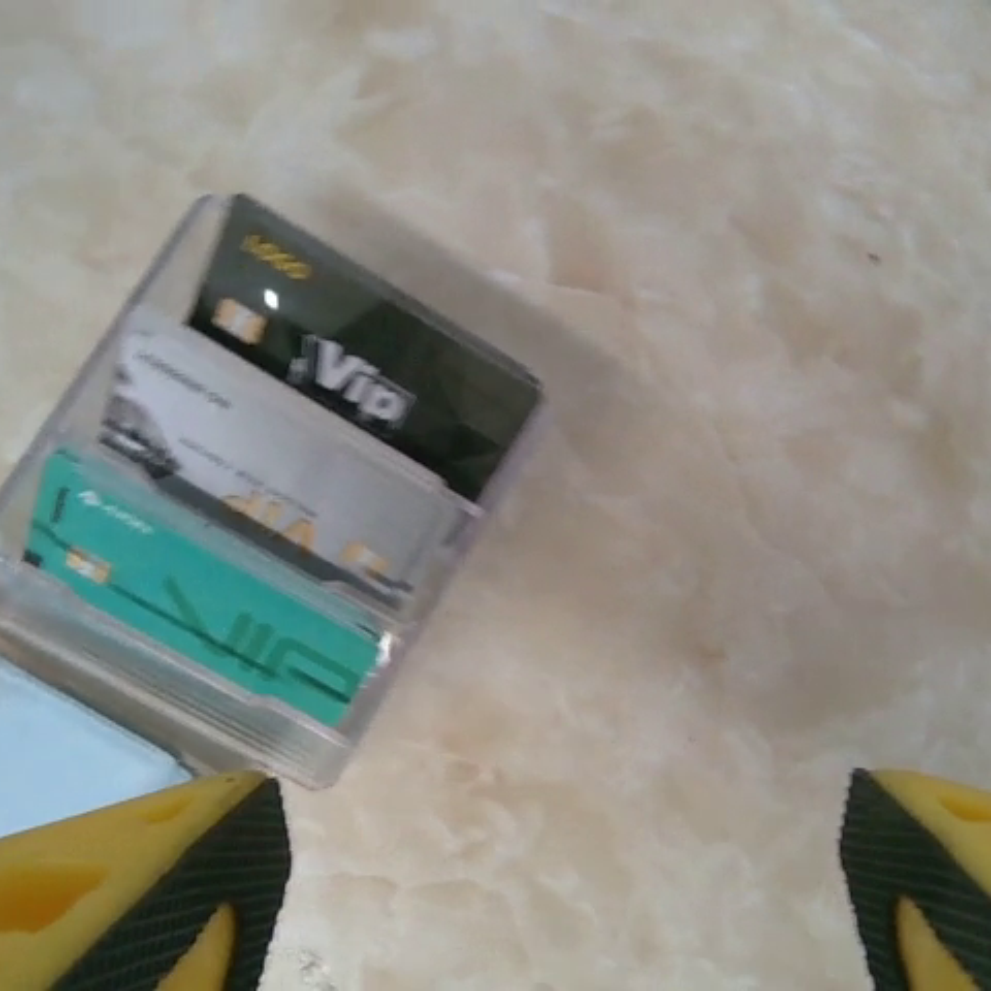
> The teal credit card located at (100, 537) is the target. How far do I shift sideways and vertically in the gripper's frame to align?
4.5 inches to the left and 0.8 inches down.
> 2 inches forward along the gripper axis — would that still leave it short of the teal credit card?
yes
